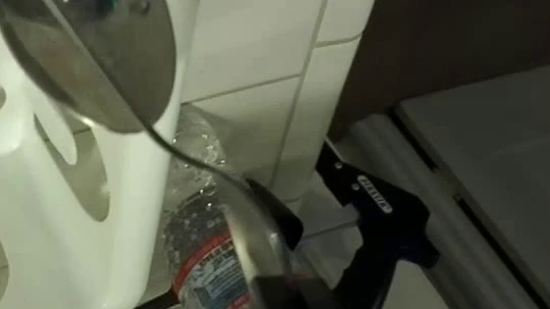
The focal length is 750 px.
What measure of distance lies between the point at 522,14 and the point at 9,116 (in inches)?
88.60

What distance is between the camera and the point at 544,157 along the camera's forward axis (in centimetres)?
246.8

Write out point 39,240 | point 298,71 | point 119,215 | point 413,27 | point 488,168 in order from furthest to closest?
point 488,168
point 413,27
point 298,71
point 39,240
point 119,215

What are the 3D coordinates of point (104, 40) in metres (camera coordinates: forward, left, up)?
(0.167, 0.038, 0.026)

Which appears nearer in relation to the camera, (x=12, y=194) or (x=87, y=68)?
(x=87, y=68)

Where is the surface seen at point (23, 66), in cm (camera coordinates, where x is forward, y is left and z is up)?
(17.3, 5.9, 2.1)

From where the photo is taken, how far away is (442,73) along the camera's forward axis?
2.461m

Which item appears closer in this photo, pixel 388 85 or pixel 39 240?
pixel 39 240

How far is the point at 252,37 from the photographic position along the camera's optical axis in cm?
43.3

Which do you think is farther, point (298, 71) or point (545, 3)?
point (545, 3)

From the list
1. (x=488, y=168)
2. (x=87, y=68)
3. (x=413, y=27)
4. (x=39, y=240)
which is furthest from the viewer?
(x=488, y=168)

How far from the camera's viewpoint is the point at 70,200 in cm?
34.9

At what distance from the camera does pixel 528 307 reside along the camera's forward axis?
2.220 metres

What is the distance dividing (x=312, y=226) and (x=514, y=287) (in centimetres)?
181.4

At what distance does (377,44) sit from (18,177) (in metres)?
1.883

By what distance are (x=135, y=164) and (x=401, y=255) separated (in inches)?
14.86

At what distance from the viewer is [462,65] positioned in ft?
8.141

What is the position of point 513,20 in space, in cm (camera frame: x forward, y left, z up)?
(241.1, -69.3, 38.8)

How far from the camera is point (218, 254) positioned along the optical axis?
378 millimetres

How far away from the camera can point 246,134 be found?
1.641ft

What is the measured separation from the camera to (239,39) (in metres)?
0.429

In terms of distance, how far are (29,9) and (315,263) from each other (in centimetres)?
47.4
